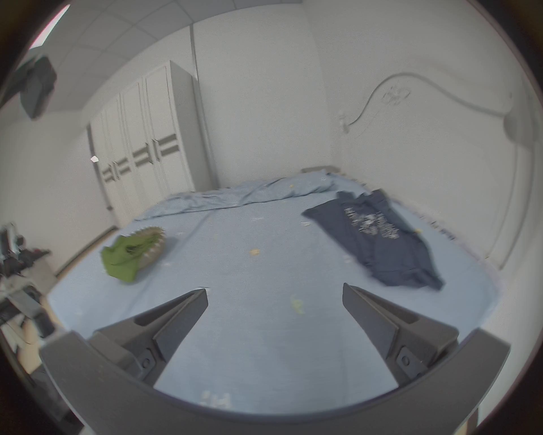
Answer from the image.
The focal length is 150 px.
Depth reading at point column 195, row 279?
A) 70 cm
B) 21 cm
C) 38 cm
C
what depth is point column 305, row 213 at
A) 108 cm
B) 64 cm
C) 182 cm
B
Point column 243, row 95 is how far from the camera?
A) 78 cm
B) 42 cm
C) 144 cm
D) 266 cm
C
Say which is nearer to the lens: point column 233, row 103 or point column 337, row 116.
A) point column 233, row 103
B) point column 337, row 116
B
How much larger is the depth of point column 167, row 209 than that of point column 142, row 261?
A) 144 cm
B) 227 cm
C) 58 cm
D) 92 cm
C
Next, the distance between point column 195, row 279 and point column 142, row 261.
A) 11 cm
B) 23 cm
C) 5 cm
B
